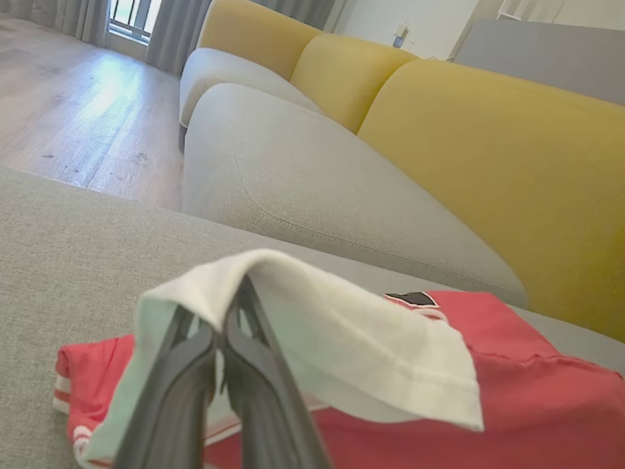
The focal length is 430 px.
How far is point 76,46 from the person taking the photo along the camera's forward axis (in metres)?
2.738

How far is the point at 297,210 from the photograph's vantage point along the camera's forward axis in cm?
63.0

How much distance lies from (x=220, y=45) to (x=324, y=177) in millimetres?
2150

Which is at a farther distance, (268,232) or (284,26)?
(284,26)

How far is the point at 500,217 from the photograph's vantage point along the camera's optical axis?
98.0cm

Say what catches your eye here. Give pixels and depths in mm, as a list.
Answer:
- grey seat (313,195): 681 mm
- white cloth (340,326): 118 mm

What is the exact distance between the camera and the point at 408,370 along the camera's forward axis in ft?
0.454

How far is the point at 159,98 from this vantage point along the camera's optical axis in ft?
7.844

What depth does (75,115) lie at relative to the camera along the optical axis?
1571 millimetres

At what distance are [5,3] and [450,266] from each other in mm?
3654

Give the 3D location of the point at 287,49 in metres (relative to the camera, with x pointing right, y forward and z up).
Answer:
(-0.152, 2.629, 1.112)

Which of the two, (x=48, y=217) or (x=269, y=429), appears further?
(x=48, y=217)

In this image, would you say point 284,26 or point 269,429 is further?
point 284,26

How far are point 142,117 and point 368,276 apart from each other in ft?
5.855

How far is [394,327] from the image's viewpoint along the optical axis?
137 mm

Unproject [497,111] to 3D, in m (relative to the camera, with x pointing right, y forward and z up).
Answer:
(0.420, 1.111, 0.285)

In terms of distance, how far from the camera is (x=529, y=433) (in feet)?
0.752

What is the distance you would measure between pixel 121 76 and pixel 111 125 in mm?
1057
